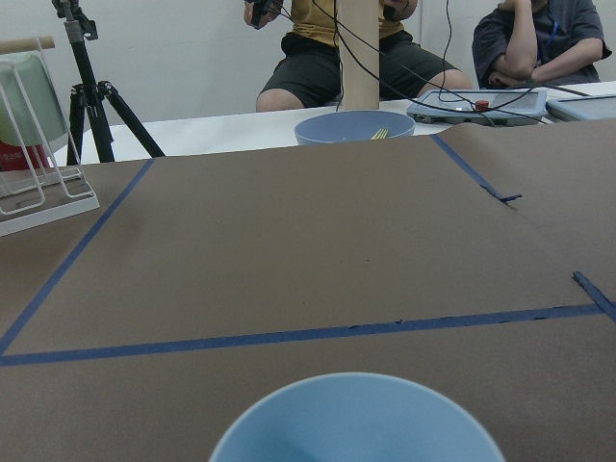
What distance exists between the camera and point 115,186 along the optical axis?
21.80 inches

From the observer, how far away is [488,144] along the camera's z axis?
579mm

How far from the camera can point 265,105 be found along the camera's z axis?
1.30 meters

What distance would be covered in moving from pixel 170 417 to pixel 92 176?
446mm

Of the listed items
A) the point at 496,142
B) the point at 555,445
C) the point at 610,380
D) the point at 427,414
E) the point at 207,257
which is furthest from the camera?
the point at 496,142

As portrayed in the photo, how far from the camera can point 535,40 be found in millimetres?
1570

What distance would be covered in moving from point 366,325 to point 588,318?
0.14m

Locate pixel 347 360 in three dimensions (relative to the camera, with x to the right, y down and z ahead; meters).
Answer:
(0.024, 0.076, 0.268)

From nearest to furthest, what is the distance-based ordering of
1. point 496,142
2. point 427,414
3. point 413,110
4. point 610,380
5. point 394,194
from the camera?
point 427,414 → point 610,380 → point 394,194 → point 496,142 → point 413,110

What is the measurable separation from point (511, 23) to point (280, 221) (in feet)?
5.35

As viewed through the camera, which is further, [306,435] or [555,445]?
[555,445]

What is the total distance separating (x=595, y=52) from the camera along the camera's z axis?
154.8 cm

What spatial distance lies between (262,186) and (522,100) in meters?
0.81

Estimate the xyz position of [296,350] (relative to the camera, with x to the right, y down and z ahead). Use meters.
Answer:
(-0.007, 0.073, 0.278)

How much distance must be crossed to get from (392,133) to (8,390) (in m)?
0.67

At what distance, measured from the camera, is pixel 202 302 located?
1.081ft

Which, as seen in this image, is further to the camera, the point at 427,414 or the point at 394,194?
the point at 394,194

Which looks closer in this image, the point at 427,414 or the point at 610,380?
the point at 427,414

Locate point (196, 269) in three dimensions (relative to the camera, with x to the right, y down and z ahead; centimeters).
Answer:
(-9.2, 2.9, 37.0)

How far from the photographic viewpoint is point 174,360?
0.28 metres

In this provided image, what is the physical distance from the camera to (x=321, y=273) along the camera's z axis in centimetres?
35.0

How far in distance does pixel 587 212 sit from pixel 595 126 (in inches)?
11.19

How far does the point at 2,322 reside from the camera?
1.072 feet
